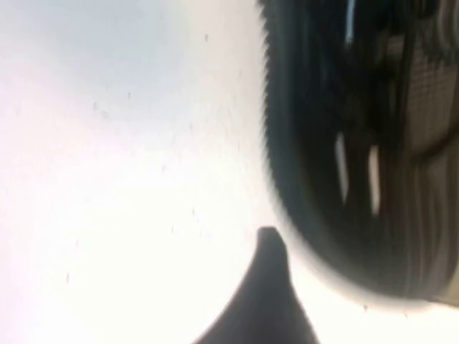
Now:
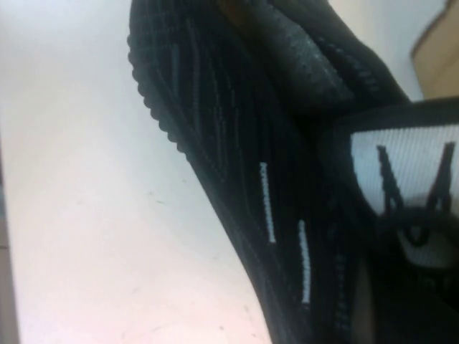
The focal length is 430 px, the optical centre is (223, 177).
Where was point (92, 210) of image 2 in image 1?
[39, 118]
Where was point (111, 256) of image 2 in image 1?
[64, 164]
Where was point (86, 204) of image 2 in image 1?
[32, 112]
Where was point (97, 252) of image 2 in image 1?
[48, 160]
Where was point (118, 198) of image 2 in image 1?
[68, 107]
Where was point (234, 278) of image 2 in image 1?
[186, 185]
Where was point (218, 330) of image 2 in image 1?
[173, 229]
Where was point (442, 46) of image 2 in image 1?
out of view
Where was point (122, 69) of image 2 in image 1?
out of view
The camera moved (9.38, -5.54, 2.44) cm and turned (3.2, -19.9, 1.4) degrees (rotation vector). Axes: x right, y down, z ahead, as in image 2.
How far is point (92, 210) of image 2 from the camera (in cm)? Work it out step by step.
In image 1: (39, 118)
Lens distortion: small
Corrected for the turn = (39, 118) rotated by (-3.2, 19.9, -1.4) degrees = (198, 149)
Shift in x = 198 - 92 = 106 px
Pixels from centre = 198 - 223 = -25 px
Depth = (focal length * move right - pixels from centre * move ahead) / shift = (430 * 9.38 - (-25) * 2.44) / 106 = (4033.4 - (-61)) / 106 = 4094.4 / 106 = 38.6 cm
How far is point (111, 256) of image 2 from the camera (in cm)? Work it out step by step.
In image 1: (64, 164)
Lens distortion: small
Corrected for the turn = (64, 164) rotated by (-3.2, 19.9, -1.4) degrees = (220, 190)
Shift in x = 220 - 111 = 109 px
Pixels from centre = 220 - 223 = -3 px
Depth = (focal length * move right - pixels from centre * move ahead) / shift = (430 * 9.38 - (-3) * 2.44) / 109 = (4033.4 - (-7.32)) / 109 = 4040.72 / 109 = 37.1 cm
